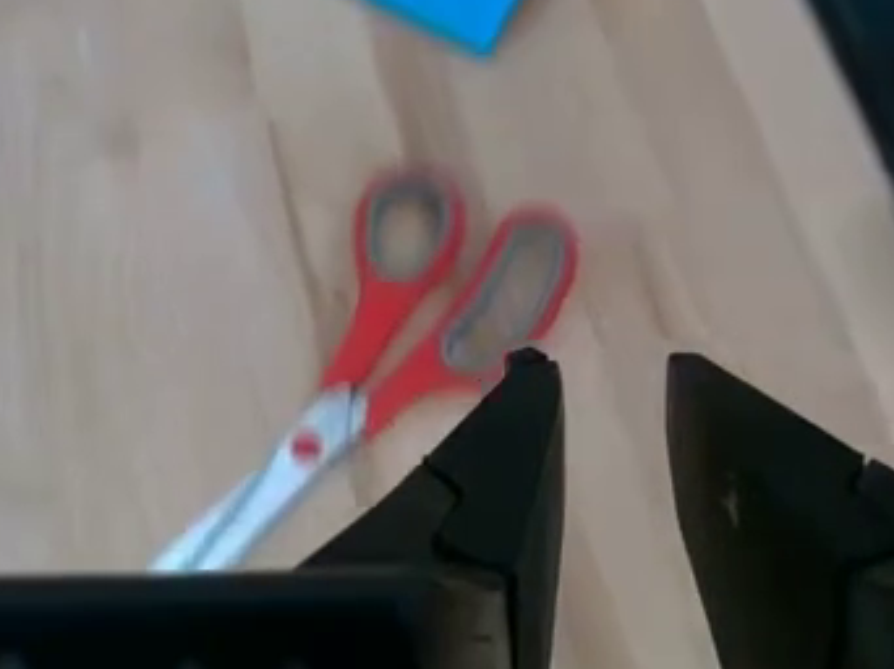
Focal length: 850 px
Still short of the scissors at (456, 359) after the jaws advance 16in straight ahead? No.
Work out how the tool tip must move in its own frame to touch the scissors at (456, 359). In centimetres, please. Left: 3.6cm, down: 8.6cm and forward: 16.5cm.
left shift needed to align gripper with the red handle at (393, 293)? Yes.
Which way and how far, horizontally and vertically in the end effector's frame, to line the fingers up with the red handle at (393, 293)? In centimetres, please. Left: 5.9cm and down: 6.7cm.
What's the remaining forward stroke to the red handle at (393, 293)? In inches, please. 7.0in.
